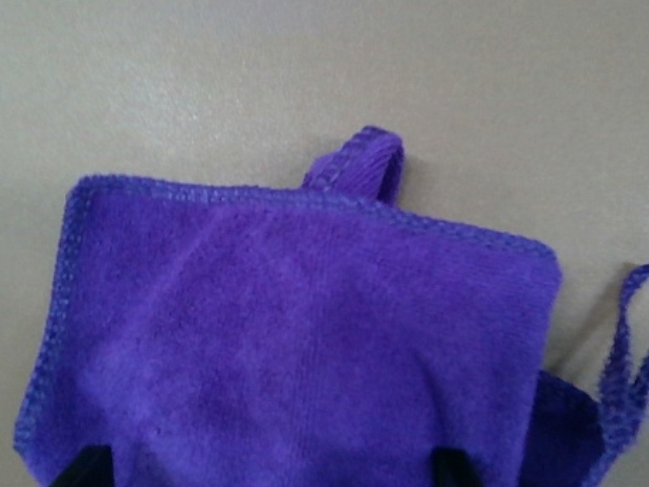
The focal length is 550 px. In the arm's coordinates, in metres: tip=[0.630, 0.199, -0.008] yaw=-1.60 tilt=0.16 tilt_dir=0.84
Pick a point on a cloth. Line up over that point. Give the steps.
Cloth: at (298, 344)
Where the gripper would land: (279, 460)
Gap right in the picture ≈ 0.012 m
Gap up in the picture ≈ 0.040 m
Picture right, in the arm's axes = (cos(yaw), sin(yaw)) = (cos(-1.60), sin(-1.60)) = (-0.029, -1.000)
Picture up, in the arm's axes = (-sin(yaw), cos(yaw)) = (1.000, -0.029)
Move = gap right × picture right + gap up × picture up = 0.012 × (-0.029, -1.000) + 0.040 × (1.000, -0.029) = (0.040, -0.013) m
New position = tip + move = (0.630, 0.199) + (0.040, -0.013) = (0.670, 0.186) m
Distance to move = √(0.040² + (-0.013)²) = 0.042 m
Already lined up (within 0.02 m)? 0.042 ≥ 0.02, so no
